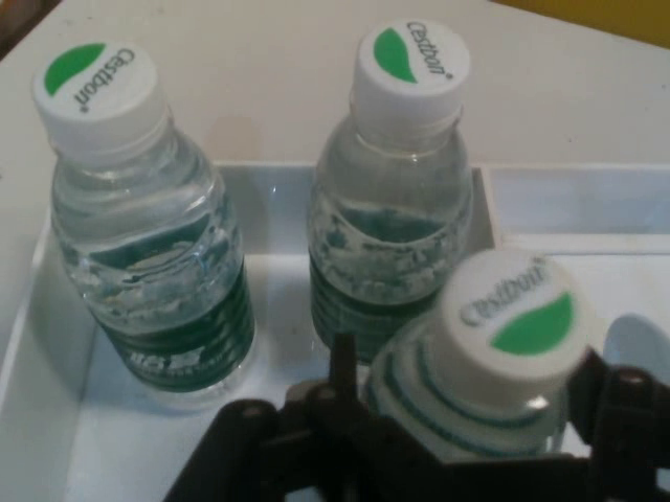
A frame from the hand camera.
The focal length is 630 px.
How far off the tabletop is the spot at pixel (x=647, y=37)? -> 0.0 in
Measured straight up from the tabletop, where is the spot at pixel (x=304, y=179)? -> 2.7 in
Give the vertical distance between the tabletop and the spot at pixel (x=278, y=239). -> 0.7 in
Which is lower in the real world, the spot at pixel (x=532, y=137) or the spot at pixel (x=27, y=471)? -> The spot at pixel (x=532, y=137)
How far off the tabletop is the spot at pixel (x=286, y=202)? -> 1.9 in
